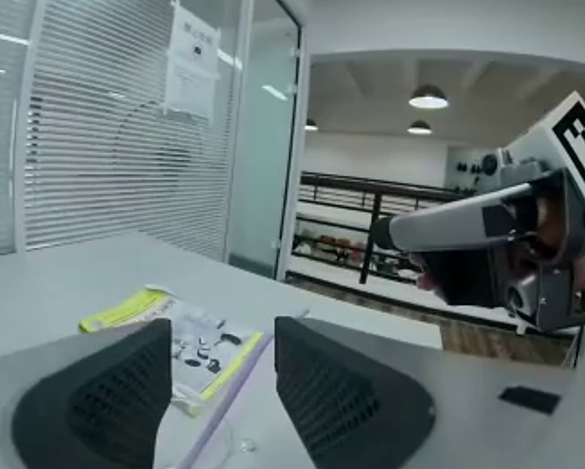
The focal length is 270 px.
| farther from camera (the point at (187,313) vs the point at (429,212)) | point at (187,313) |
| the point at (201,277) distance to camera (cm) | 68 |
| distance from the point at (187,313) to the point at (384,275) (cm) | 263 |
